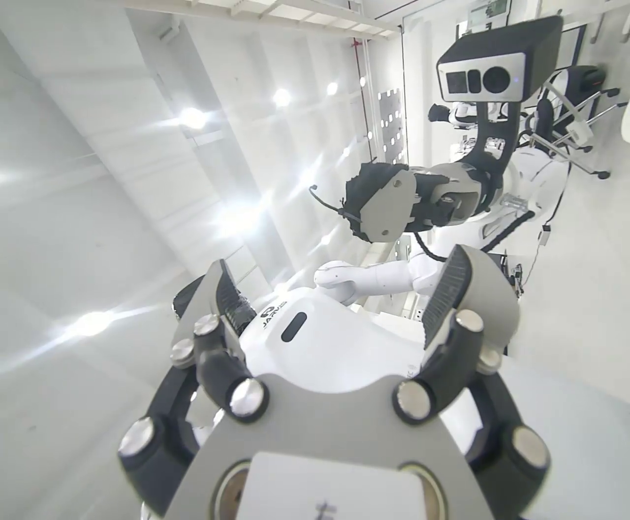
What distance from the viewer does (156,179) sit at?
3.855m

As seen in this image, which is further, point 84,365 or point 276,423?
point 84,365

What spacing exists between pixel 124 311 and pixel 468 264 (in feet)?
17.922

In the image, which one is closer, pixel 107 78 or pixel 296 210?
pixel 107 78

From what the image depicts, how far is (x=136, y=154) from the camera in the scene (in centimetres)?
364.5

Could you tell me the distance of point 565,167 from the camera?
0.833 feet

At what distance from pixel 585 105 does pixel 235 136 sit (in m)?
5.169

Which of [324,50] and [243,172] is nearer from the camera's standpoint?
[243,172]

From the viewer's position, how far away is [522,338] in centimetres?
309.5

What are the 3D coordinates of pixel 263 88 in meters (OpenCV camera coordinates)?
(-1.576, -3.452, 4.894)

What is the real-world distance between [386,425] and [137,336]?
18.470ft

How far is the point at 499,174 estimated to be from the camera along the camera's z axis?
21.2 cm

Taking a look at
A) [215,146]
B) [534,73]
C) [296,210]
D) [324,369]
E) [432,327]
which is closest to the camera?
[432,327]

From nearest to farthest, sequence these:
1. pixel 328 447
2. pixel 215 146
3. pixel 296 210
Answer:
pixel 328 447 → pixel 215 146 → pixel 296 210

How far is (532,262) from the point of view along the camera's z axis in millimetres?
3115

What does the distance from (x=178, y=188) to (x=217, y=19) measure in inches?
132.09

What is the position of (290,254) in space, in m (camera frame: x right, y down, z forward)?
(-1.122, 0.285, 5.642)

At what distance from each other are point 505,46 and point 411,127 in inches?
285.58

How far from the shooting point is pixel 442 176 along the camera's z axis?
0.567 feet

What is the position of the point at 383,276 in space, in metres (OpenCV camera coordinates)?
(0.128, 0.087, 0.568)

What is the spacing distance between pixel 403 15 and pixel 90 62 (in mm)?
6524

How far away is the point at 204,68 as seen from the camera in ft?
13.712

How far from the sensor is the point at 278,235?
5.470 m
